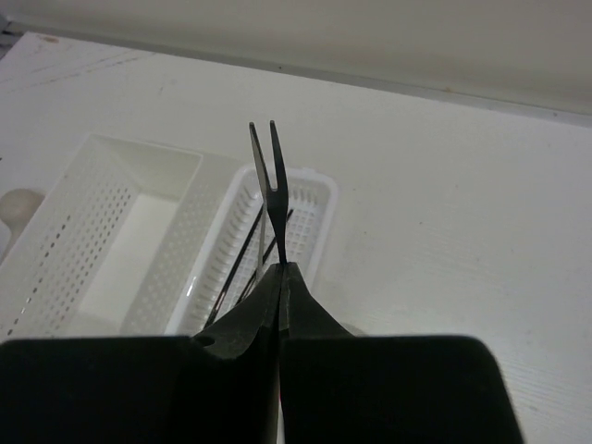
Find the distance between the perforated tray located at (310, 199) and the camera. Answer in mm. 378
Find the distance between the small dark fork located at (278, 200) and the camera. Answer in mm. 137
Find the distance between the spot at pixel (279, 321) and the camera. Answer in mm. 88
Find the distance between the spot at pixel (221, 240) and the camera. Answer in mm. 354
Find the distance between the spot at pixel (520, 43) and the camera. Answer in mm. 371
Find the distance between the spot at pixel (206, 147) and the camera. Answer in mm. 434
